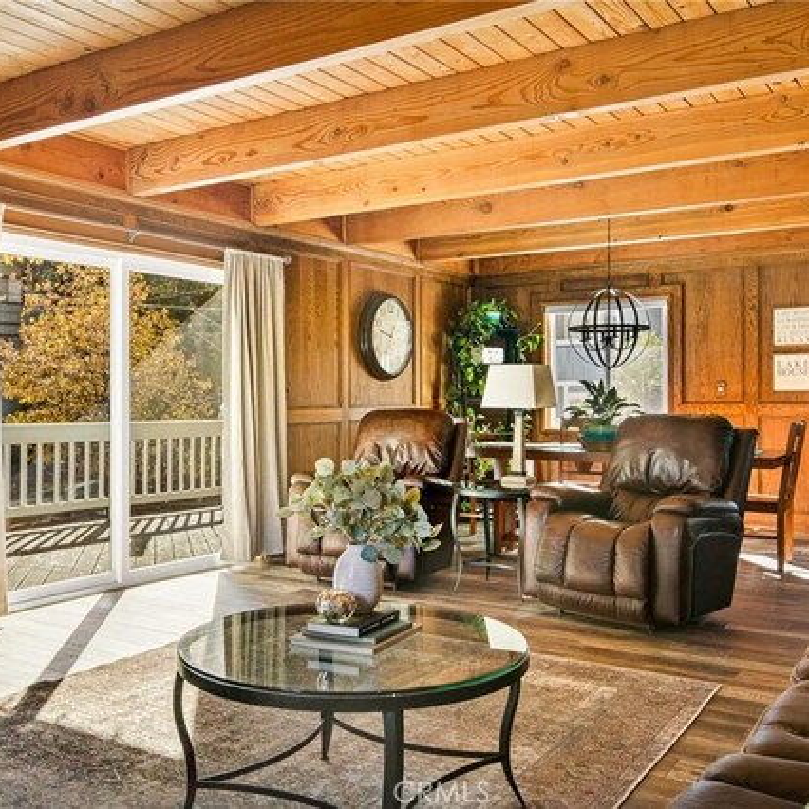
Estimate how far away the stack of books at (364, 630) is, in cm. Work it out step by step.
Endpoints: (290, 643), (416, 626)
Real size ≈ 36.1 cm
Apparent size = sqrt((416 - 290)^2 + (643 - 626)^2) = 127 px
Focal length ≈ 950 px
Depth = focal length * real size / apparent size = 950 * 36.1 / 127 = 270.0 cm
